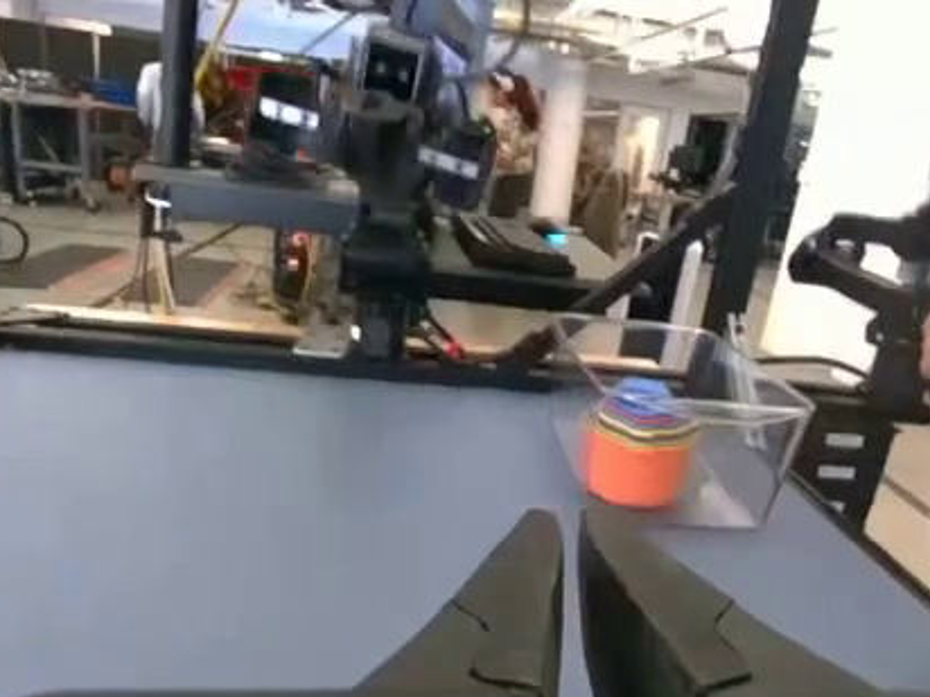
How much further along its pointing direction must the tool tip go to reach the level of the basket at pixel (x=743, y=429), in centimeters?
Along the tool axis, the basket at pixel (x=743, y=429) sits beyond the tool tip by 36.6cm.
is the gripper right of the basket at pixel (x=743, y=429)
No.
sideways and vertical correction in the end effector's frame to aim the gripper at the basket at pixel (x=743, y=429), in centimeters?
The in-plane displacement from the gripper axis to the basket at pixel (x=743, y=429) amounts to 15.1cm to the right and 12.3cm down.
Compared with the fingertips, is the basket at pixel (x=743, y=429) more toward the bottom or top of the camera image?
The basket at pixel (x=743, y=429) is nearer the top of the camera image than the fingertips.
